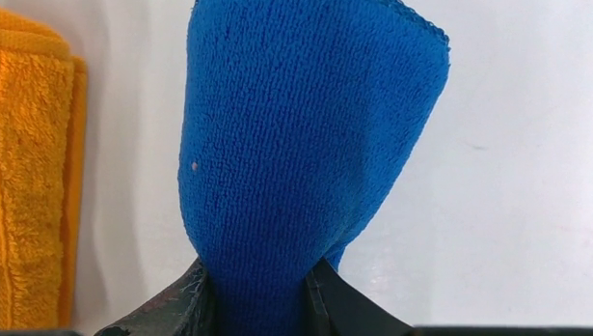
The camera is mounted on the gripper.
camera range to the spot at pixel <120, 81> = 166 mm
camera range to the spot at pixel <21, 304> = 161 mm
camera range to the spot at pixel <524, 201> = 167 mm
camera range to the spot at pixel <569, 33> = 159 mm
camera range to the spot at pixel <550, 262> = 170 mm
camera range to the spot at pixel <471, 313> = 174 mm
